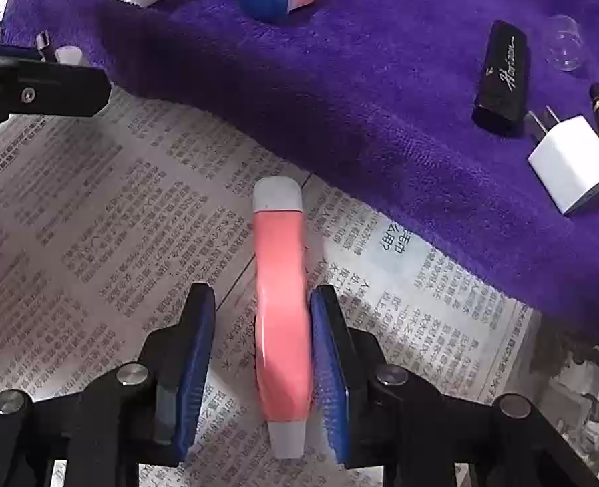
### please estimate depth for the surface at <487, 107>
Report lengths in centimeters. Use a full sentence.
The surface at <487, 107> has a depth from the camera of 15.2 centimeters.

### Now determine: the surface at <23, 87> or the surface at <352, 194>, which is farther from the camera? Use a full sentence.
Out of the surface at <23, 87> and the surface at <352, 194>, the one further from the camera is the surface at <352, 194>.

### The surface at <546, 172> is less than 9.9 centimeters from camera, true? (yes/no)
No.

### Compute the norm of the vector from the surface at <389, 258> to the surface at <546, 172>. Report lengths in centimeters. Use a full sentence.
Measured point to point, the surface at <389, 258> and the surface at <546, 172> are 7.6 centimeters apart.

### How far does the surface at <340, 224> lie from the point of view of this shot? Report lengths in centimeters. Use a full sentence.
The surface at <340, 224> lies at roughly 14.3 centimeters from the camera.

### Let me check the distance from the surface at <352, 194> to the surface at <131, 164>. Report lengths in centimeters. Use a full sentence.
The surface at <352, 194> and the surface at <131, 164> are 8.5 centimeters apart.

